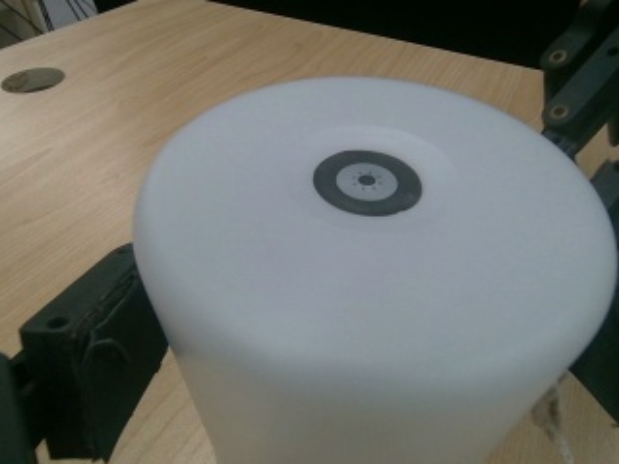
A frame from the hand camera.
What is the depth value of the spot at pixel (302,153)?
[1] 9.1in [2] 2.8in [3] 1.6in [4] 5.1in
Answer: [2] 2.8in
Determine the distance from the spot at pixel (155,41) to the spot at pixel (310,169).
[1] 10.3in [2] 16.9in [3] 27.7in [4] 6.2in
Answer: [2] 16.9in
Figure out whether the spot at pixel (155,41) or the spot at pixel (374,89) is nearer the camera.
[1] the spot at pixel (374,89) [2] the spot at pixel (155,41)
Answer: [1] the spot at pixel (374,89)
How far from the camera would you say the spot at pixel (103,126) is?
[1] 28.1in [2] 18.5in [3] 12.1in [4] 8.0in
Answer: [3] 12.1in
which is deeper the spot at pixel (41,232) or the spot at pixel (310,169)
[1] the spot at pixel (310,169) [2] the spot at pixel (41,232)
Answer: [2] the spot at pixel (41,232)
